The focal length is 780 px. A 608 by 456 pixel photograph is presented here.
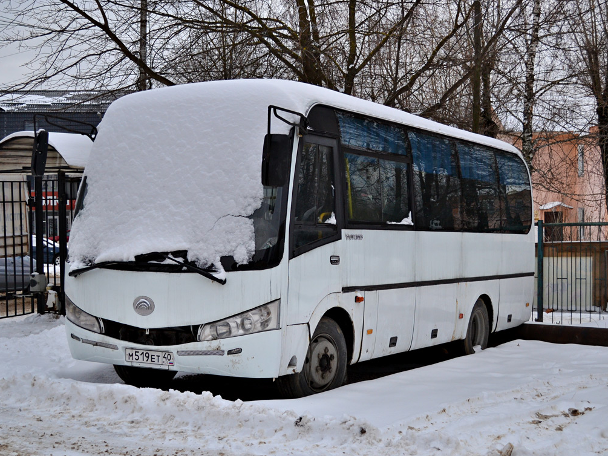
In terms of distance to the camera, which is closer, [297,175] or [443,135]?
[297,175]

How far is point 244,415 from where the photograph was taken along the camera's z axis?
6.03m

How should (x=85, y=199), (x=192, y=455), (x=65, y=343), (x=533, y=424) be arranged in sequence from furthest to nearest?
(x=65, y=343)
(x=85, y=199)
(x=533, y=424)
(x=192, y=455)

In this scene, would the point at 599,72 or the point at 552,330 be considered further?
the point at 599,72

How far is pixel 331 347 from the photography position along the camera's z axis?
307 inches

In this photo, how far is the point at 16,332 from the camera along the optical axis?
11.2 metres

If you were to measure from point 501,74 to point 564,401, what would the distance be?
484 inches

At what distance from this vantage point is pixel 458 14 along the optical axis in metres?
16.9

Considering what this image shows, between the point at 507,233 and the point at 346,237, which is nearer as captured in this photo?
the point at 346,237

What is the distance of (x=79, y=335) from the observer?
745 centimetres

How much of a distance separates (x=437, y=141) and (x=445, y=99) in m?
7.43

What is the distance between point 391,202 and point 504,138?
1746cm

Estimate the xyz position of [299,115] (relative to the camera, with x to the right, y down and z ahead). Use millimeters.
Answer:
(-45, -1053, 7289)

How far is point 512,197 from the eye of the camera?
1320 cm

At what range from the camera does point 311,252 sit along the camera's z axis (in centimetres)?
736

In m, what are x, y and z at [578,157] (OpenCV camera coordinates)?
(8.11, -2.09, 23.21)

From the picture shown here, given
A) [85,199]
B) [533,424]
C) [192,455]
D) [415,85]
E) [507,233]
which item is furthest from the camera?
[415,85]

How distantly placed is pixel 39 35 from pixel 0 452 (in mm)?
11455

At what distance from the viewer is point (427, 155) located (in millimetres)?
10127

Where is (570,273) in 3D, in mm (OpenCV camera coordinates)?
(5152, 871, 15141)

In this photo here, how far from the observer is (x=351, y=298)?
8.09 m

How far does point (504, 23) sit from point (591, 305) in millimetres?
6424

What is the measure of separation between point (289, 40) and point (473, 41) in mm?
4309
